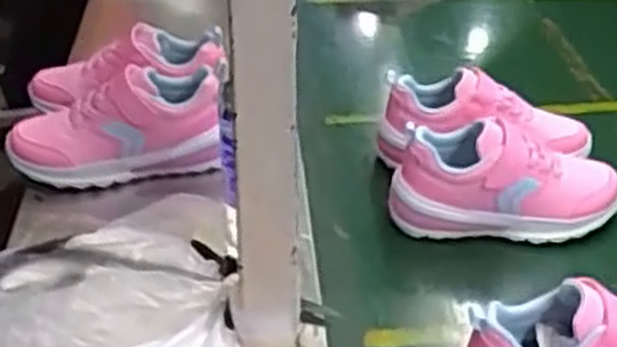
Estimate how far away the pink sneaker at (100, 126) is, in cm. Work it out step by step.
Edges: (5, 144), (219, 110)
Actual size across the view ≈ 21.4 cm
Size in pixels = sqrt((219 - 5)^2 + (144 - 110)^2) = 217 px
Focal length ≈ 890 px
Depth = focal length * actual size / size in pixels = 890 * 21.4 / 217 = 87.8 cm
